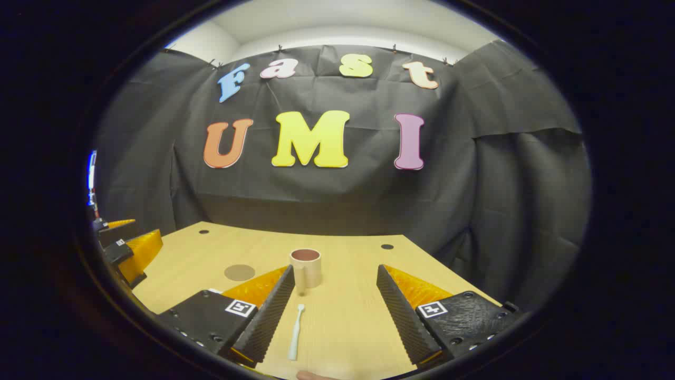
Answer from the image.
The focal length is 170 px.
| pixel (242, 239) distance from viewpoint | 65.5 centimeters |
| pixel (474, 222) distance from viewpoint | 67.3 centimeters |
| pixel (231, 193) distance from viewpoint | 78.0 centimeters |
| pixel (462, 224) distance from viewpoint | 73.3 centimeters |
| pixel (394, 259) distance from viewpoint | 55.5 centimeters |
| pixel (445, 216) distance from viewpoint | 75.1 centimeters |
